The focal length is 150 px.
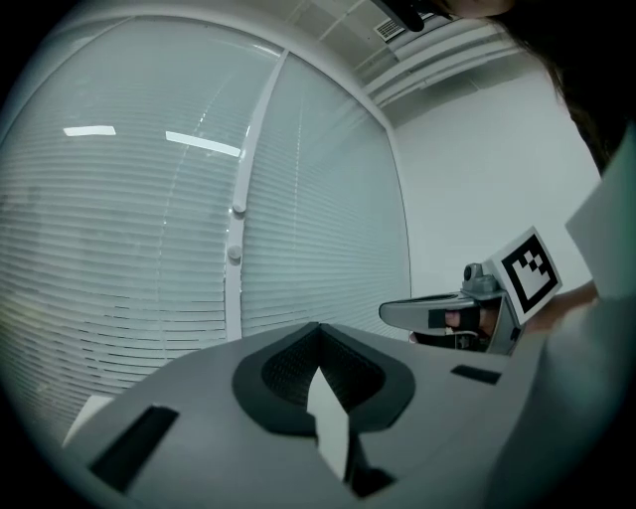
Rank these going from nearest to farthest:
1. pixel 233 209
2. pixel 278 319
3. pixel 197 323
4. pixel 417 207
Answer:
pixel 197 323 → pixel 233 209 → pixel 278 319 → pixel 417 207

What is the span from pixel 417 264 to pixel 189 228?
1.265 m

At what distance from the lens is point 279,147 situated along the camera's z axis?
0.415 meters

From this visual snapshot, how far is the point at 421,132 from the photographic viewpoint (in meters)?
1.087

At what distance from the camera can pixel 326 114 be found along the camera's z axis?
1.948 feet

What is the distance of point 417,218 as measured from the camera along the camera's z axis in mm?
1063

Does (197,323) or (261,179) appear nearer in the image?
(197,323)

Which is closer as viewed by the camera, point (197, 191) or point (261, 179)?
point (197, 191)

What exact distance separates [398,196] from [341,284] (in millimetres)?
885

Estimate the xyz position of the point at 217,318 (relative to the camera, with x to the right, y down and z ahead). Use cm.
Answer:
(-22.0, 14.1, 27.2)

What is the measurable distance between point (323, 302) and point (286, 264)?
0.578 ft

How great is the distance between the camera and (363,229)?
2.116 ft

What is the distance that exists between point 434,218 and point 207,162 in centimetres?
135.5

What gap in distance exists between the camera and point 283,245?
39.8 centimetres

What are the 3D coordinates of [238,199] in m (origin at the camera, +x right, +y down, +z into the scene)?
(-0.192, -0.128, 0.319)

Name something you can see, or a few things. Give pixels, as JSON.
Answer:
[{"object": "slatted blinds", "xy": [149, 249]}]

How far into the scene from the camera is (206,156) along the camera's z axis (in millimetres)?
277

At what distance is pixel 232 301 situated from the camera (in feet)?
0.954
